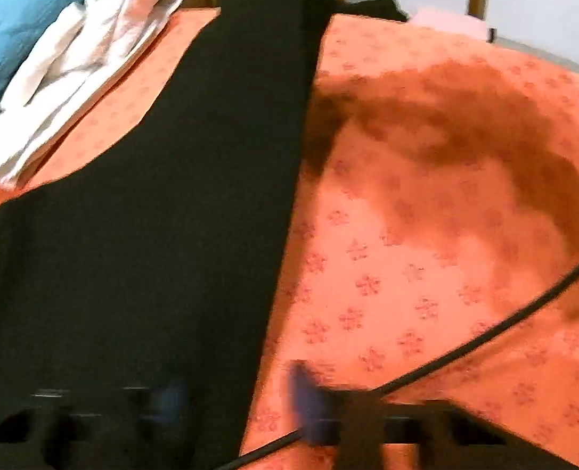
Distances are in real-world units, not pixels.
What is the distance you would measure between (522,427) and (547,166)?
0.484ft

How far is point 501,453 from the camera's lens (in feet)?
0.21

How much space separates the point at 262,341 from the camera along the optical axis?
0.18 metres

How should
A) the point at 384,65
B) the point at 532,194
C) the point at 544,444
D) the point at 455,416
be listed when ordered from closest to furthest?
the point at 455,416, the point at 544,444, the point at 532,194, the point at 384,65

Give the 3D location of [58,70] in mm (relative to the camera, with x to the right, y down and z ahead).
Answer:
(-203, -156, 296)

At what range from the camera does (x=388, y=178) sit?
0.21m

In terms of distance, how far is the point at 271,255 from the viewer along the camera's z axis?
0.19m

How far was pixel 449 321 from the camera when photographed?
0.17 meters

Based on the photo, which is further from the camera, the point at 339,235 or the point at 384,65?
the point at 384,65

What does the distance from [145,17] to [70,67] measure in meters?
0.09

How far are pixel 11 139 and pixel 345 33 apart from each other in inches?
11.35

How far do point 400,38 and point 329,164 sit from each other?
0.482 feet

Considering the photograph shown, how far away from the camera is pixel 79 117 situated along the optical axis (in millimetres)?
306

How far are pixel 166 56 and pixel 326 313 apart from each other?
0.940ft

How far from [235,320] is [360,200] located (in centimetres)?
9.0

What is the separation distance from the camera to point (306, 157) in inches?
9.11

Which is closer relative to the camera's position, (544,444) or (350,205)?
(544,444)

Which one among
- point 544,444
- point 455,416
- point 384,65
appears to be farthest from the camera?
point 384,65

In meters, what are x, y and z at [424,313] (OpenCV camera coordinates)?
(0.062, 0.034, 0.172)

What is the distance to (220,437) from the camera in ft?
0.51

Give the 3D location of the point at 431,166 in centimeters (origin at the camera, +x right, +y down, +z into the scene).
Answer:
(8.0, -3.9, 21.2)

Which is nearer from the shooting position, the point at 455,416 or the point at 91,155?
the point at 455,416

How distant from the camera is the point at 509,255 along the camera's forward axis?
178 mm
